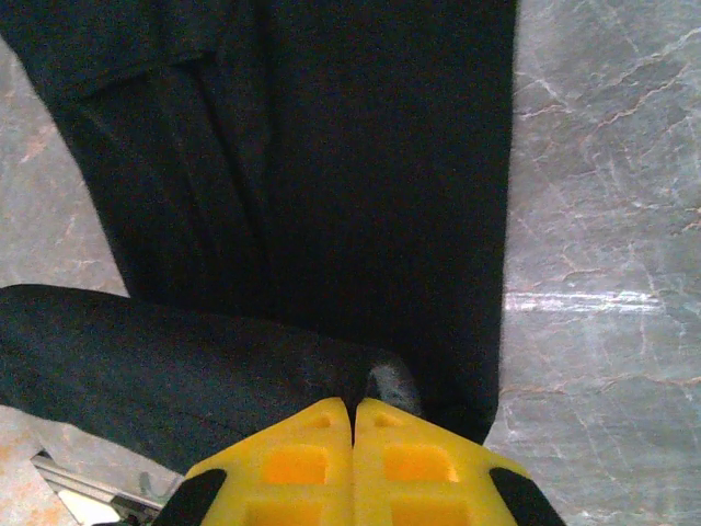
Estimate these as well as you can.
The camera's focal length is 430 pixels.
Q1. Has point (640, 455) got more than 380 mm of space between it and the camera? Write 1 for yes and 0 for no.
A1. 0

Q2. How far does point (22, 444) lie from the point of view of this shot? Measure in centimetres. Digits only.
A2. 65.4

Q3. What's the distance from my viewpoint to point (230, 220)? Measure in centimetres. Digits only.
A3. 21.7

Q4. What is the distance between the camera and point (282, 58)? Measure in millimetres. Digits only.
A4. 165

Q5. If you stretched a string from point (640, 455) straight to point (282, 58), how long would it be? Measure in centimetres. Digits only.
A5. 22.7

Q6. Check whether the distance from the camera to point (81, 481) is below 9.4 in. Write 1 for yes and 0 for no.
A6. 0

